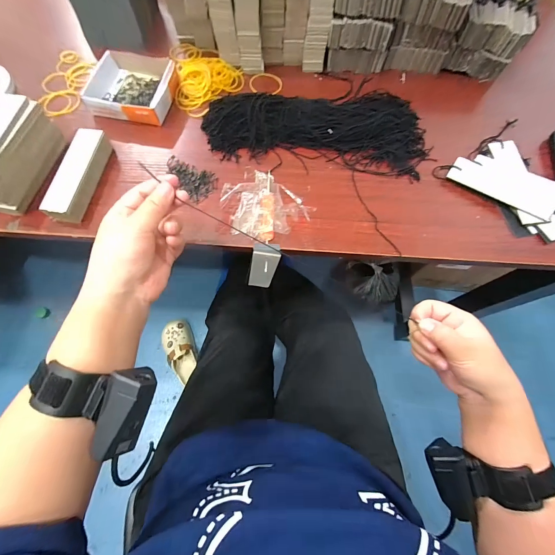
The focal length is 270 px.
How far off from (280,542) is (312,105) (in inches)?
18.76

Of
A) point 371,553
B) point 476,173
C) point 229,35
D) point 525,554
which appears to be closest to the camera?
point 371,553

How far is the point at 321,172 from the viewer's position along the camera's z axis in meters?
0.377

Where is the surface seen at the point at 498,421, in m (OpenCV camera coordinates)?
(0.218, 0.142, 0.270)

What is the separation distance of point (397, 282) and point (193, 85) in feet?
2.836

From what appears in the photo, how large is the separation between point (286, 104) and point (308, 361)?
0.403 meters

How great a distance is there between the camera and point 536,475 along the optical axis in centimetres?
25.5

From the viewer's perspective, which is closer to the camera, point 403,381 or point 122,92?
point 122,92

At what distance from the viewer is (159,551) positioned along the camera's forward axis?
0.164 meters

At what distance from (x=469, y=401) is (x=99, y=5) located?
0.739m

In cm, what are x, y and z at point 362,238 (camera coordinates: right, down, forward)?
(10.5, -4.8, 33.9)

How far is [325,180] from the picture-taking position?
14.63 inches

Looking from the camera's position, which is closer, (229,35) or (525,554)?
(525,554)

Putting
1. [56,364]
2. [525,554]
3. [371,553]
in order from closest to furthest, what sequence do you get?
1. [371,553]
2. [56,364]
3. [525,554]

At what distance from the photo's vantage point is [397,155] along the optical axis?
381 millimetres

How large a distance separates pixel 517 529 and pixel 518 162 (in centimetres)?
42.1

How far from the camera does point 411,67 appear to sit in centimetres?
45.6

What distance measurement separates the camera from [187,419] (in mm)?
445

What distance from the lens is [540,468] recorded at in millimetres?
255

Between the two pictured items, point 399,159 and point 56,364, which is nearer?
point 56,364

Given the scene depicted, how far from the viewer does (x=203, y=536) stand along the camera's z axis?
6.94 inches

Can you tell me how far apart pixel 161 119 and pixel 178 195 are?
8.93 inches

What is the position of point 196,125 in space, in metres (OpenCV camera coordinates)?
(-0.120, -0.225, 0.406)
